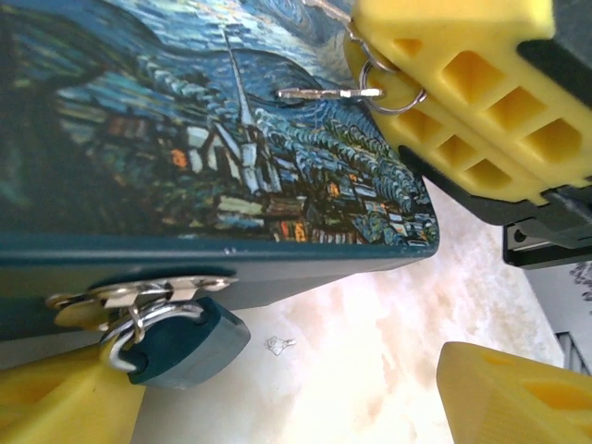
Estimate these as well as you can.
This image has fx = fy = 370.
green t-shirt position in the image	Green t-shirt not found
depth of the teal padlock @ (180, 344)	3 inches
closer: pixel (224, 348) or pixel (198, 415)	Pixel (224, 348)
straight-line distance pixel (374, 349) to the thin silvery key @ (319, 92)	6 inches
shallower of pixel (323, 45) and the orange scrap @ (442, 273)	No orange scrap in view
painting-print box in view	Yes
